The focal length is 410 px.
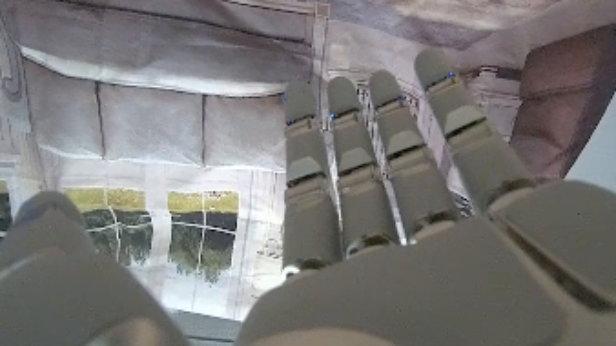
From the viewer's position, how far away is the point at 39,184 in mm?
930

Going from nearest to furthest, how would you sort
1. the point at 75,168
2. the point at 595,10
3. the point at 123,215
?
the point at 595,10, the point at 75,168, the point at 123,215

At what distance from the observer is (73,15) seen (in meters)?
0.73

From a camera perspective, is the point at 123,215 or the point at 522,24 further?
the point at 123,215

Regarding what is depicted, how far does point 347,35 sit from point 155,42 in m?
0.36

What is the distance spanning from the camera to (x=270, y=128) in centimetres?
80.5

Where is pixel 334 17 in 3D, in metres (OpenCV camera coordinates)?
(0.055, -0.282, 0.789)

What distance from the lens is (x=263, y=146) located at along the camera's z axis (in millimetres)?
821

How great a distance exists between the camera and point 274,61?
0.79 m

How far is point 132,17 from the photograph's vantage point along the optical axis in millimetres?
735

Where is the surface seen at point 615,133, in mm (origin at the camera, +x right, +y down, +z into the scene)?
(1222, -144, 1535)

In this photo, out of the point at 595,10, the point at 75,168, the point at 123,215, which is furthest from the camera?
the point at 123,215

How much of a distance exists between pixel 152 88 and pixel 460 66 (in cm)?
58.6

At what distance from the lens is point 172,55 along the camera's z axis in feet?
2.46

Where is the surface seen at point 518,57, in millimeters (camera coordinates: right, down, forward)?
(415, -209, 766)

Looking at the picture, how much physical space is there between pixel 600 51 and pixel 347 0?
1.554 feet

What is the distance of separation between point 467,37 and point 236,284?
0.72 metres

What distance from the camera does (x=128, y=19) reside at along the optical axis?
0.73 metres

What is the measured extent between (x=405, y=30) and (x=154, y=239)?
0.71 metres

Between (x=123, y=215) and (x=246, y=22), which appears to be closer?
(x=246, y=22)

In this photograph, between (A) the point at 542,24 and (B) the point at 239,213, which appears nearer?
(A) the point at 542,24

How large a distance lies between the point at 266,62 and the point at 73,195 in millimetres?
464

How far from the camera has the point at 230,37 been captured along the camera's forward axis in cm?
76.7
